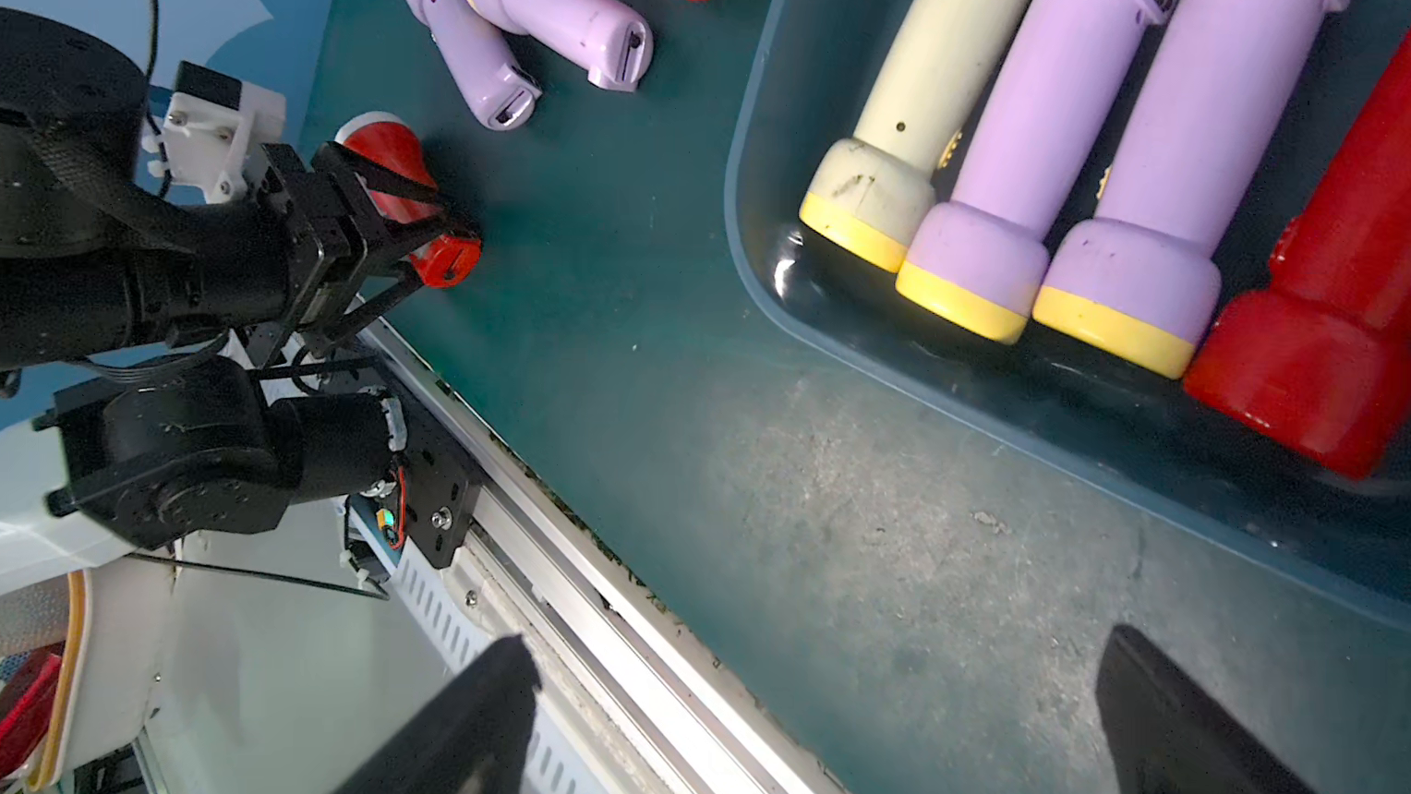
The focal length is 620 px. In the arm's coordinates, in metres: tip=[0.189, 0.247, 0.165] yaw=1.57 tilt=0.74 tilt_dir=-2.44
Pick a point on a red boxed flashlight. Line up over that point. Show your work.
Red boxed flashlight: pixel (1408, 203)
Going straight down, the gripper lands at: (1012, 508)
Offset right in the picture ≈ 0.103 m
Offset up in the picture ≈ 0.085 m
Picture right, in the arm's axes = (cos(yaw), sin(yaw)) = (cos(1.57), sin(1.57)) = (0.001, 1.000)
Picture up, in the arm's axes = (-sin(yaw), cos(yaw)) = (-1.000, 0.001)
Move = offset right × picture right + offset up × picture up = 0.103 × (0.001, 1.000) + 0.085 × (-1.000, 0.001) = (-0.085, 0.103) m
New position = tip + move = (0.189, 0.247) + (-0.085, 0.103) = (0.104, 0.350) m
Length of the move = √((-0.085)² + 0.103²) = 0.134 m
Lined up before the move (within 0.02 m)? 0.134 ≥ 0.02, so no
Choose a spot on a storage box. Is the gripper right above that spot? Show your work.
Storage box: pixel (765, 90)
Going straight down, the gripper lands at: (1012, 508)
Offset right in the picture ≈ -0.068 m
Offset up in the picture ≈ 0.138 m
Picture right, in the arm's axes = (cos(yaw), sin(yaw)) = (cos(1.57), sin(1.57)) = (0.001, 1.000)
Picture up, in the arm's axes = (-sin(yaw), cos(yaw)) = (-1.000, 0.001)
Move = offset right × picture right + offset up × picture up = -0.068 × (0.001, 1.000) + 0.138 × (-1.000, 0.001) = (-0.138, -0.068) m
New position = tip + move = (0.189, 0.247) + (-0.138, -0.068) = (0.051, 0.179) m
Length of the move = √((-0.138)² + (-0.068)²) = 0.154 m
Lined up (within 0.02 m)? 0.154 ≥ 0.02, so no
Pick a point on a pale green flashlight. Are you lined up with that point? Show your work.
Pale green flashlight: pixel (928, 78)
Going straight down, the gripper lands at: (1012, 508)
Offset right in the picture ≈ -0.019 m
Offset up in the picture ≈ 0.143 m
Picture right, in the arm's axes = (cos(yaw), sin(yaw)) = (cos(1.57), sin(1.57)) = (0.001, 1.000)
Picture up, in the arm's axes = (-sin(yaw), cos(yaw)) = (-1.000, 0.001)
Move = offset right × picture right + offset up × picture up = -0.019 × (0.001, 1.000) + 0.143 × (-1.000, 0.001) = (-0.143, -0.019) m
New position = tip + move = (0.189, 0.247) + (-0.143, -0.019) = (0.046, 0.228) m
Length of the move = √((-0.143)² + (-0.019)²) = 0.144 m
Lined up (within 0.02 m)? 0.144 ≥ 0.02, so no
